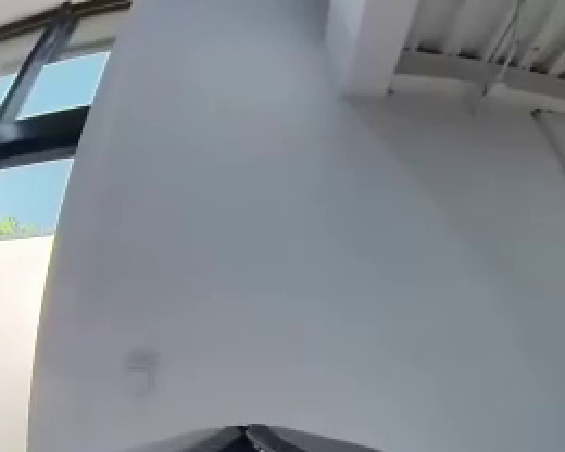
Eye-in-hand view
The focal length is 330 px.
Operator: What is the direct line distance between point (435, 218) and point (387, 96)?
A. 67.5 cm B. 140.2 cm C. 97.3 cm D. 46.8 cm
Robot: A
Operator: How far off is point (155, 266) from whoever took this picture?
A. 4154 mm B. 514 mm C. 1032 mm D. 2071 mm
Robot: C
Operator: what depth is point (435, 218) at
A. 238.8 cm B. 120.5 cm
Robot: B
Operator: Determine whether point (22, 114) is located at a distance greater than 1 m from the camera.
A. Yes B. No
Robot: A
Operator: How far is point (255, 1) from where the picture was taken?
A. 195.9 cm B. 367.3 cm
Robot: A
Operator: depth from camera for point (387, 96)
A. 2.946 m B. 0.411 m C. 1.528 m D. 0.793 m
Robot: C
